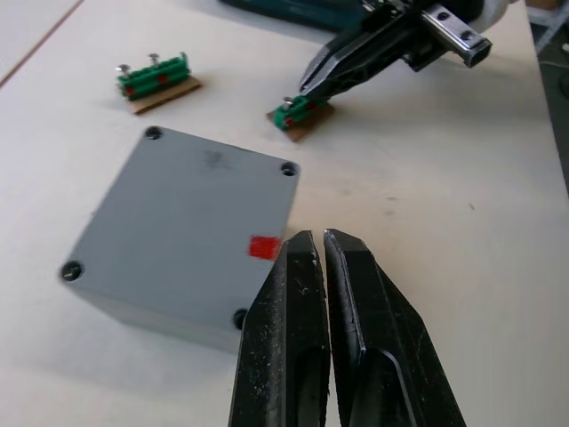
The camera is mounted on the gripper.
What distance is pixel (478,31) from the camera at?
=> The camera sees pixel (478,31) at a depth of 22.6cm.
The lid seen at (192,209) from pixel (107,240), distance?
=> The lid seen at (192,209) and pixel (107,240) sit about 3.3cm from each other.
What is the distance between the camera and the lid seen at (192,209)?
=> The range from the camera to the lid seen at (192,209) is 13.8cm.
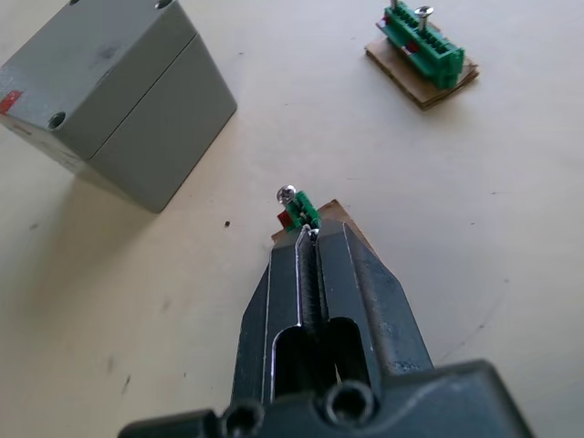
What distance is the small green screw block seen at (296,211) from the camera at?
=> The camera sees the small green screw block seen at (296,211) at a depth of 10.9cm.
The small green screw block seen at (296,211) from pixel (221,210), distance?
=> The small green screw block seen at (296,211) and pixel (221,210) sit about 4.5cm from each other.
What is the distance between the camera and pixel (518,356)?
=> The range from the camera to pixel (518,356) is 9.2cm.
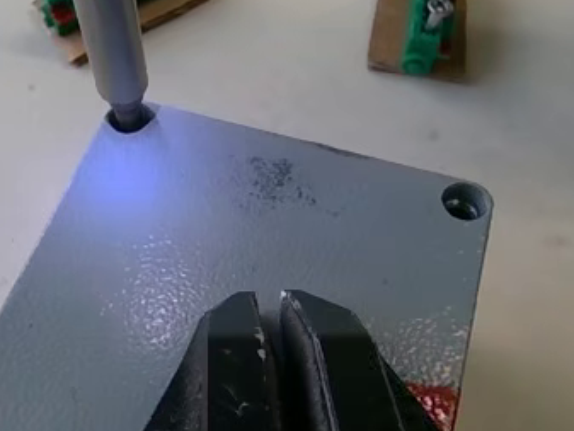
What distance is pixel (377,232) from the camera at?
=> The camera sees pixel (377,232) at a depth of 11.5cm.
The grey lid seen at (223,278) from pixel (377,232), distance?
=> The grey lid seen at (223,278) and pixel (377,232) sit about 2.7cm from each other.
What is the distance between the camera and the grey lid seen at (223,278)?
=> The range from the camera to the grey lid seen at (223,278) is 10.9cm.
